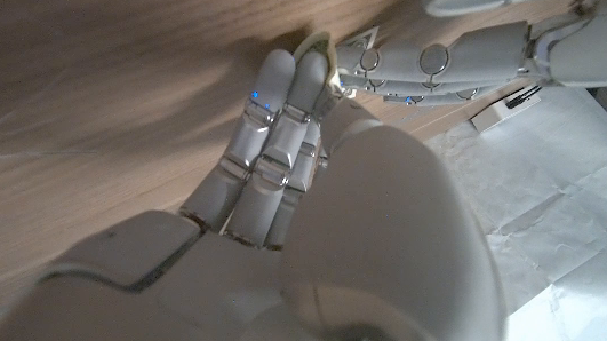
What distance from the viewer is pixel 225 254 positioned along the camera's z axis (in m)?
0.06

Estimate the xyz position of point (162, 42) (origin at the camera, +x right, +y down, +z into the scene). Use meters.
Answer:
(-0.053, -0.044, 0.097)

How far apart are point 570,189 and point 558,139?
14.0 centimetres

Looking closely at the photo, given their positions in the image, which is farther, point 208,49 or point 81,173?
point 81,173

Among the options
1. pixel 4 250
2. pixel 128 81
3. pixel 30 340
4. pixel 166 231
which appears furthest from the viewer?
pixel 4 250

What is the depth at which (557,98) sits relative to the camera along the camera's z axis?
740mm

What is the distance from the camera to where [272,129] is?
0.12 m

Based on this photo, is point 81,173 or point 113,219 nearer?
point 81,173

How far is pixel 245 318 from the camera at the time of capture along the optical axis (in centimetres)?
5.2

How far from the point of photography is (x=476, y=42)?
13.3 cm

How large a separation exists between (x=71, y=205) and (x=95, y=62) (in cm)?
11.1

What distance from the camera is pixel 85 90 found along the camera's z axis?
9.7 centimetres

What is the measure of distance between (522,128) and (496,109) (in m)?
0.13

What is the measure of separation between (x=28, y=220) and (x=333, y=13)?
203 mm

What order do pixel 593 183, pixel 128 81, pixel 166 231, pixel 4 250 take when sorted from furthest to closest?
pixel 593 183 → pixel 4 250 → pixel 128 81 → pixel 166 231

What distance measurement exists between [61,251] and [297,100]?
23.2 centimetres

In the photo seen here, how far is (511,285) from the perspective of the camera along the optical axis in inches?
19.10

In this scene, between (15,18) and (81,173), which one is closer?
(15,18)

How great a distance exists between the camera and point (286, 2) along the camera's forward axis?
0.11 metres

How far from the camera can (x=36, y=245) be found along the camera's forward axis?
0.562ft

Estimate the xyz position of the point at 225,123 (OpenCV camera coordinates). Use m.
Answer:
(-0.049, -0.027, 0.160)

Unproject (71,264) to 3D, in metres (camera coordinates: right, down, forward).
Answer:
(-0.048, 0.018, 0.050)

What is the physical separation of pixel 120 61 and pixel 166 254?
2.94 inches
